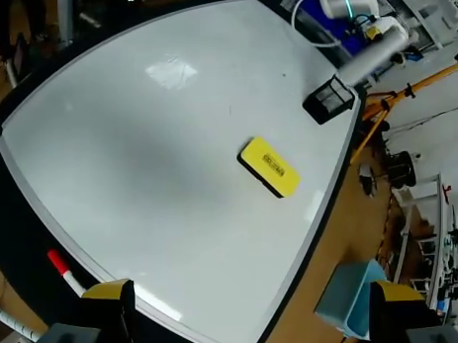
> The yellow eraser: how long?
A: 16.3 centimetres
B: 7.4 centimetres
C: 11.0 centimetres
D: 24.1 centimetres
C
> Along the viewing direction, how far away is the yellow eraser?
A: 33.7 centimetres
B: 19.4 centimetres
A
